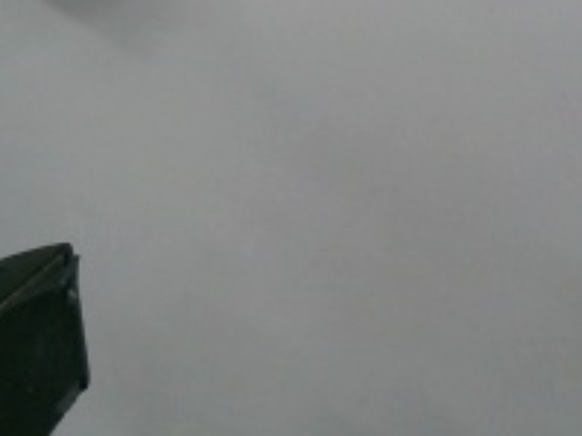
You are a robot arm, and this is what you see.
Input: I want to know how far the surface at [153, 103] is from the camera. Measure in m. Digits only.
Output: 0.237
Input: I want to know how far the surface at [42, 150] is from the camera. Measure in m. Digits only.
Output: 0.224
Input: I want to know how far the surface at [571, 133] is from the camera. Measure in m. Digits only.
Output: 0.222
Input: I want to know how far the surface at [460, 141] is from the camera. Measure in m. Digits only.
Output: 0.221
